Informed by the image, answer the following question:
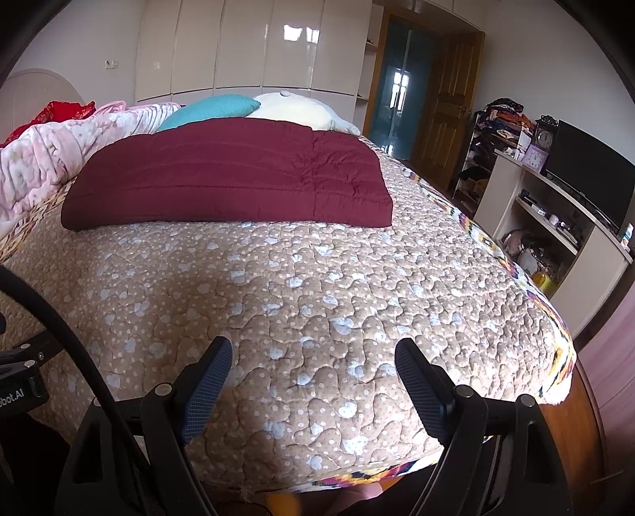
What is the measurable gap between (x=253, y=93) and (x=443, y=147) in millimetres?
2081

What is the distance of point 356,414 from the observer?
0.144m

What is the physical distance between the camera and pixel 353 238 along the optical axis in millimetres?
289

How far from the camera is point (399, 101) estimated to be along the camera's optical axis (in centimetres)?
246.5

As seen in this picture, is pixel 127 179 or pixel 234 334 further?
pixel 127 179

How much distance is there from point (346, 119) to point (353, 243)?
2.154 metres

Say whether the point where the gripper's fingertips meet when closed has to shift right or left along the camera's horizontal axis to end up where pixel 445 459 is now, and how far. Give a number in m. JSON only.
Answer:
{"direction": "right", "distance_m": 0.032}

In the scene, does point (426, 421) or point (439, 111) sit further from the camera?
point (439, 111)

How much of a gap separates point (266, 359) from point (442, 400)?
0.125m

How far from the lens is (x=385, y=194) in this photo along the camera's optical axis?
0.290 meters

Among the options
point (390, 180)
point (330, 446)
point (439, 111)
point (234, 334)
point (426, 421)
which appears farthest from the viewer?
point (439, 111)

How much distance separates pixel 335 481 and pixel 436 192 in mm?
593

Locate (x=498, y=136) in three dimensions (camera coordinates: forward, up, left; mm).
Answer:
(1323, 1112, -1499)

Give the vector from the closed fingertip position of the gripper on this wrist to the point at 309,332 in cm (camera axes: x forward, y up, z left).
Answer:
(5.3, -0.8, 0.5)

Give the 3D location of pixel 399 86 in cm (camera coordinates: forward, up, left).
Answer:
(231.9, 241.2, -110.5)

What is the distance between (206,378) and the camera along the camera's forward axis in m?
0.077

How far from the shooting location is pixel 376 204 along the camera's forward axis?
11.13 inches

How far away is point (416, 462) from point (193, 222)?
353 millimetres

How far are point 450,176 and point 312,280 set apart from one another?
8.754 ft

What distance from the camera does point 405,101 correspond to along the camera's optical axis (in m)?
2.468

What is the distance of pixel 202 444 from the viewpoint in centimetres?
11.5

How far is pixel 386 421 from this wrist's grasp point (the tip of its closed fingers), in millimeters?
85

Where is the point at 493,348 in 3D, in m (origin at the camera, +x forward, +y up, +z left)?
(0.182, -0.073, -0.174)

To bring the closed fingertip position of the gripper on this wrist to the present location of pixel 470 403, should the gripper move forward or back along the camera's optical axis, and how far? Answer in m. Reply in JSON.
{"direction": "back", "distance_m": 0.071}

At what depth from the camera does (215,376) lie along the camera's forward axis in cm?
8.5

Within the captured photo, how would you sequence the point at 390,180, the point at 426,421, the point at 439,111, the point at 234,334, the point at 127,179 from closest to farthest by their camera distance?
the point at 426,421
the point at 234,334
the point at 127,179
the point at 390,180
the point at 439,111

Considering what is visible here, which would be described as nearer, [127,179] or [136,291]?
[136,291]
